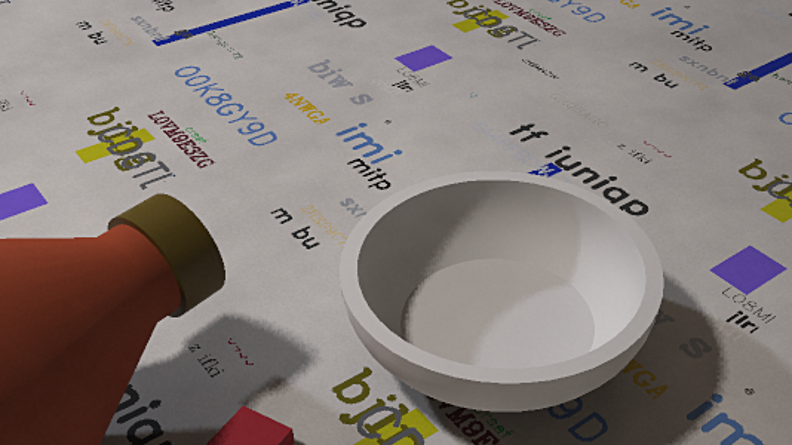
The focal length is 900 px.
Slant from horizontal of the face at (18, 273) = 34°
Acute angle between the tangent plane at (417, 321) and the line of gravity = 90°
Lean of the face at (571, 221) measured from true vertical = 17°
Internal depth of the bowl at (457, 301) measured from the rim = 2 cm
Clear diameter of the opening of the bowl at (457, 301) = 8 cm
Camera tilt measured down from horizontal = 38°
